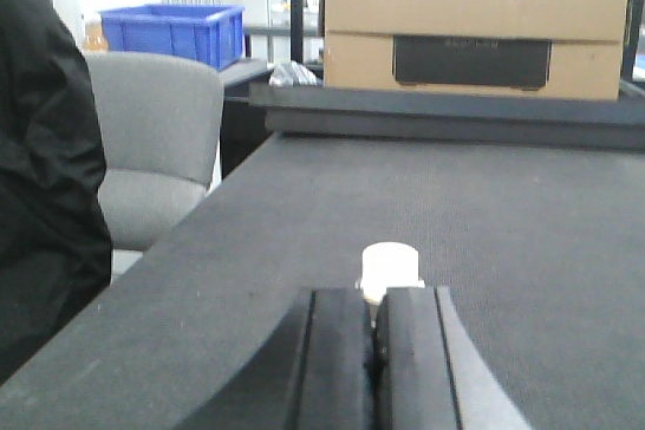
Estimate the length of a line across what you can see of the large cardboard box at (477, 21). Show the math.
True size ≈ 53.1 cm
Edge pixels: (326, 15), (625, 27)
Size in the image = √((625 − 326)² + (27 − 15)²) = 299 px
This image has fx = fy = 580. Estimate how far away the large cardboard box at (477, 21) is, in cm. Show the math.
Depth = focal length × true size / size in the image = 580 × 53.1 / 299 = 103.0 cm
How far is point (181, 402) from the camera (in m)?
0.357
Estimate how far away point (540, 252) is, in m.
0.549
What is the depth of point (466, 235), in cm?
58.6
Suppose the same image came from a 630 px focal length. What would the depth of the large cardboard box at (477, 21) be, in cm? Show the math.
Depth = focal length × true size / size in the image = 630 × 53.1 / 299 = 111.9 cm
